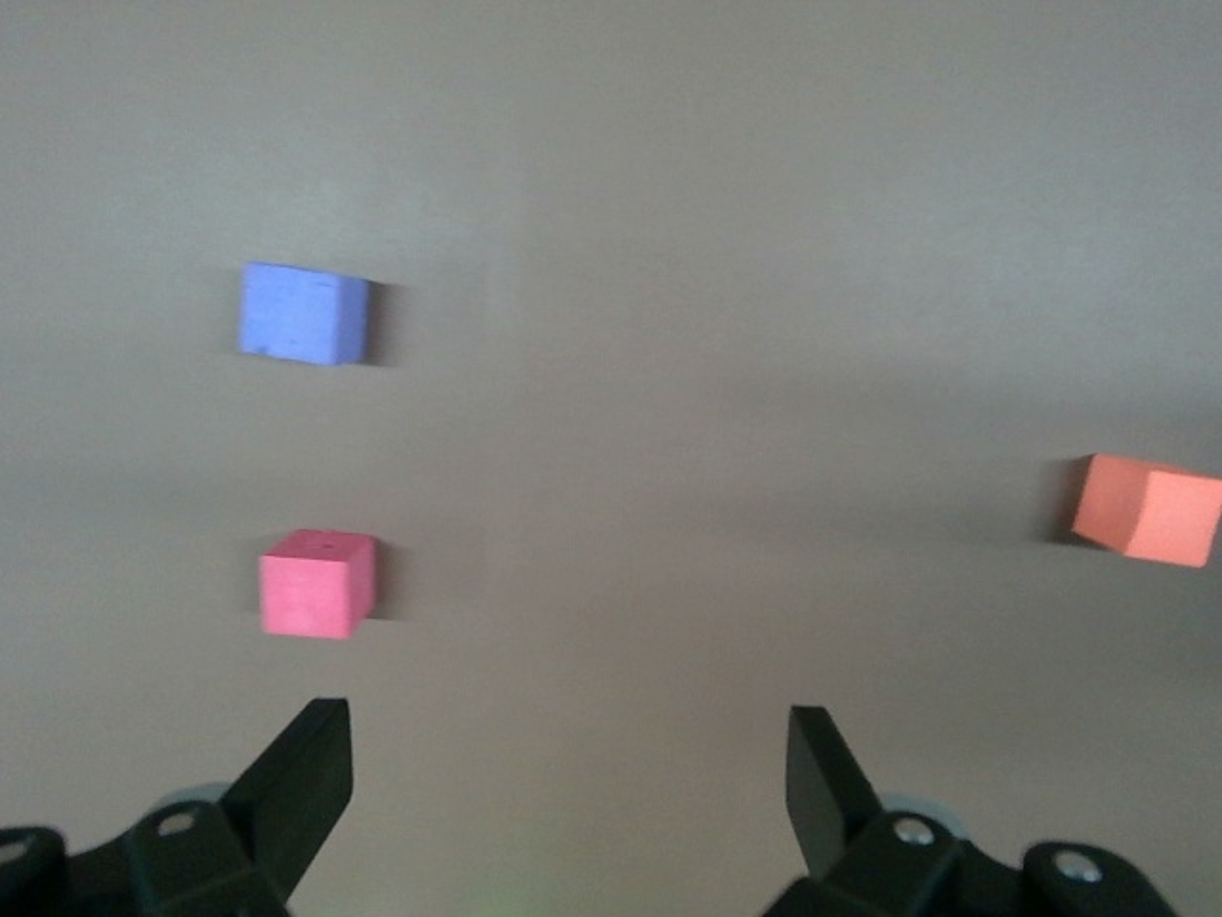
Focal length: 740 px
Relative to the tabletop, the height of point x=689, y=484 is 0.0 cm.
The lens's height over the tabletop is 54.7 cm.
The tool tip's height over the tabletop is 40.0 cm.
